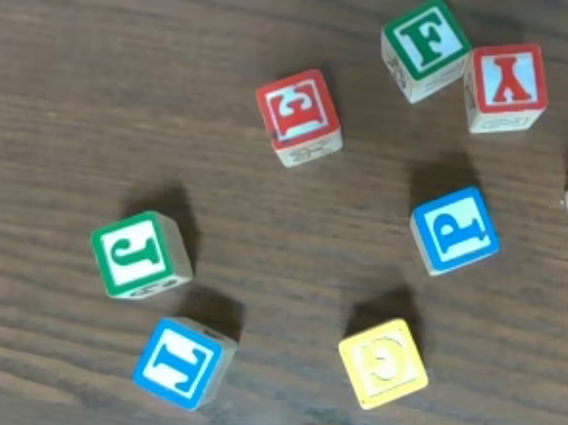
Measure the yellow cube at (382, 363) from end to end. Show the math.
Real size ~ 3.0 cm
Edge pixels: (349, 377), (417, 350)
Size in the image = sqrt((417 - 349)**2 + (377 - 350)**2) = 73 px
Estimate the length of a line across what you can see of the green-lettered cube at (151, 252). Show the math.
Real size ~ 3.5 cm
Edge pixels: (101, 269), (181, 242)
Size in the image = sqrt((181 - 101)**2 + (269 - 242)**2) = 84 px
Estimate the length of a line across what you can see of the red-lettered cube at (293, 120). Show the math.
Real size ~ 2.9 cm
Edge pixels: (269, 129), (332, 107)
Size in the image = sqrt((332 - 269)**2 + (129 - 107)**2) = 67 px
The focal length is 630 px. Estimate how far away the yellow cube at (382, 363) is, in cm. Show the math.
Depth = focal length * real size / size in the image = 630 * 3.0 / 73 = 25.9 cm
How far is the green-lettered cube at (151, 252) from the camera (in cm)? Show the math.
Depth = focal length * real size / size in the image = 630 * 3.5 / 84 = 26.2 cm
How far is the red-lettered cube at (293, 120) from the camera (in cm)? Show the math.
Depth = focal length * real size / size in the image = 630 * 2.9 / 67 = 27.3 cm
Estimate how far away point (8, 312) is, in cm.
29.4
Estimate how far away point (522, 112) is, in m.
0.27
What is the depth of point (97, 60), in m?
0.31
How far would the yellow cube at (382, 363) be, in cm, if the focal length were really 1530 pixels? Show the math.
Depth = focal length * real size / size in the image = 1530 * 3.0 / 73 = 62.9 cm
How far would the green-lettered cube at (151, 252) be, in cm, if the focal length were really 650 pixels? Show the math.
Depth = focal length * real size / size in the image = 650 * 3.5 / 84 = 27.1 cm
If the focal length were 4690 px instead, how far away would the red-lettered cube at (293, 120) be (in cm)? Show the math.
Depth = focal length * real size / size in the image = 4690 * 2.9 / 67 = 203.0 cm
